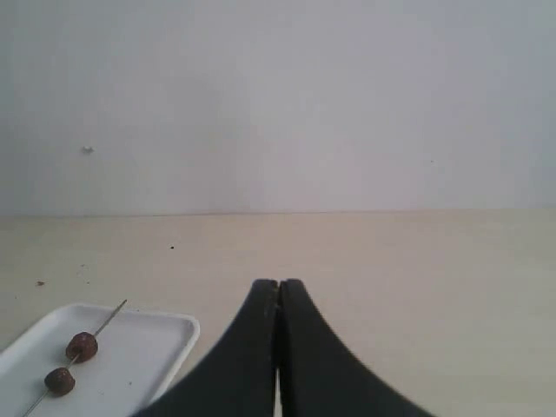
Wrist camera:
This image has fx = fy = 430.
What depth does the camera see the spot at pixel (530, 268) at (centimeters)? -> Roughly 52 cm.
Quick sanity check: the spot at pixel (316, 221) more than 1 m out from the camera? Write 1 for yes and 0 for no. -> 0
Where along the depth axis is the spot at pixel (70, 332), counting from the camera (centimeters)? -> Roughly 48 cm.
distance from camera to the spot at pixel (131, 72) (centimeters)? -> Roughly 64 cm.
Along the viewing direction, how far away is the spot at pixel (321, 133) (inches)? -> Roughly 25 in.
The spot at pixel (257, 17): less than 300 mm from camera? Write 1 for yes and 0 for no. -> 0
